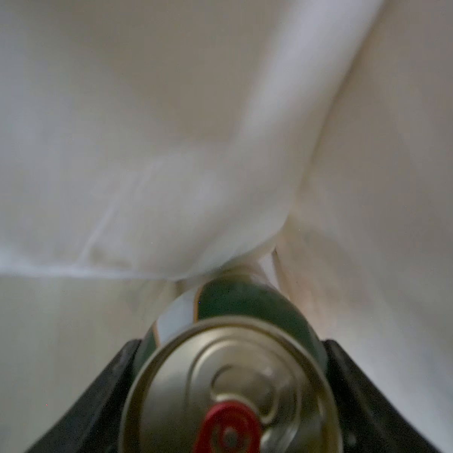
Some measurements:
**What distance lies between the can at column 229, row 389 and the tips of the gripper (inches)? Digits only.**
1.2

